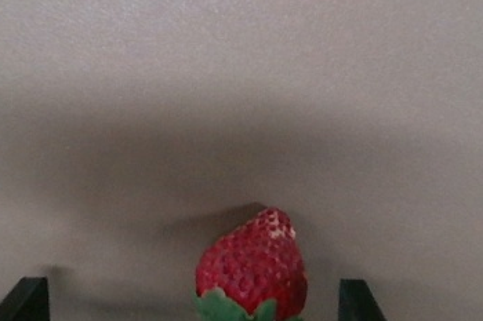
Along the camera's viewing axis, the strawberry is 139 millimetres out.
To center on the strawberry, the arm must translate right.
